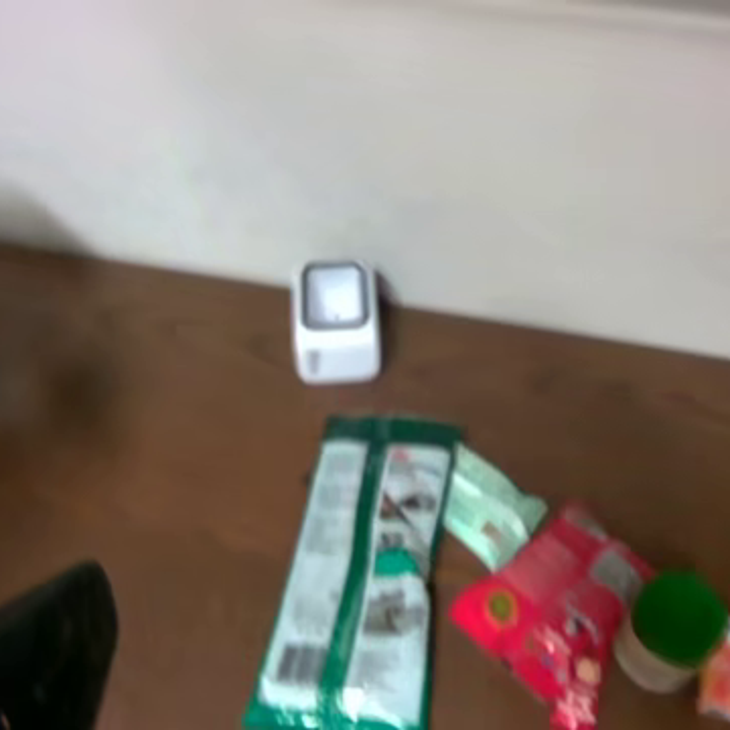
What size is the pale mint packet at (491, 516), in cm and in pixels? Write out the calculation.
Real size ≈ 8.5 cm
Edges: (450, 487), (526, 542)
Size in the image = √((526 - 450)² + (542 - 487)²) = 94 px
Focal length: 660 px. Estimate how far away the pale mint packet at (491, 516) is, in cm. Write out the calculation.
Distance = focal length × real size / size in the image = 660 × 8.5 / 94 = 59.7 cm
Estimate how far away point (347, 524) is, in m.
0.597
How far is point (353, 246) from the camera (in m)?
0.772
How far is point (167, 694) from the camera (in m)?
0.514
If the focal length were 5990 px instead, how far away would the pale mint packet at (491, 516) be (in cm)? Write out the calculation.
Distance = focal length × real size / size in the image = 5990 × 8.5 / 94 = 541.6 cm
